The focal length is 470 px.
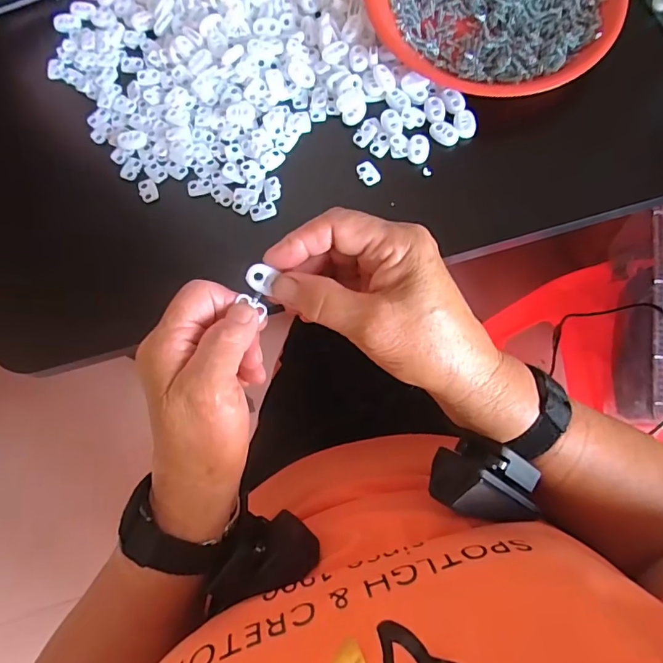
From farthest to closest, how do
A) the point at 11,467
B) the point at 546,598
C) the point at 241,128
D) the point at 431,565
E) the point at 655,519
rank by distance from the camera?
the point at 11,467
the point at 241,128
the point at 655,519
the point at 431,565
the point at 546,598

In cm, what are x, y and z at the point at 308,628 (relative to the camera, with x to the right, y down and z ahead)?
(-1.0, 12.7, 20.0)

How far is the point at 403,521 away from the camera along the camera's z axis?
0.882ft

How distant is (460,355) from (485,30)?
0.286 meters

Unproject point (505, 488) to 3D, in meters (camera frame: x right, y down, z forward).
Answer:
(0.093, 0.084, 0.250)

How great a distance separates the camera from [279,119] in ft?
1.183

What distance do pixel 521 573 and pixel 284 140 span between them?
31.8 cm

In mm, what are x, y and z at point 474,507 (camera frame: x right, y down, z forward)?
(75, 92, 246)

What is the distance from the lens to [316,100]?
1.202 feet

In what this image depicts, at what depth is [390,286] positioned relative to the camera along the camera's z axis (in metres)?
0.235

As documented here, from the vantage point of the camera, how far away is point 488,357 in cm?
24.8

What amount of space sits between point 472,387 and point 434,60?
269mm

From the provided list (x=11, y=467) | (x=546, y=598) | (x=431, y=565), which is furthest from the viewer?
(x=11, y=467)

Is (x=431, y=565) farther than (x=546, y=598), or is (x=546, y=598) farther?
(x=431, y=565)

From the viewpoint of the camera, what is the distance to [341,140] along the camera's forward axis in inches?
14.08

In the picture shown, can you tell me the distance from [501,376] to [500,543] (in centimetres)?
8.2

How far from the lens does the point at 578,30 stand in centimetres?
35.1

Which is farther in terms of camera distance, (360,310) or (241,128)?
(241,128)

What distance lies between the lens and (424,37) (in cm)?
37.1

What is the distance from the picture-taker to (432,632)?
7.28 inches

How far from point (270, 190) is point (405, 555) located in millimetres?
257

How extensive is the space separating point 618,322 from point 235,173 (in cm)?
48.2

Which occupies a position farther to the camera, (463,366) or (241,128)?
(241,128)
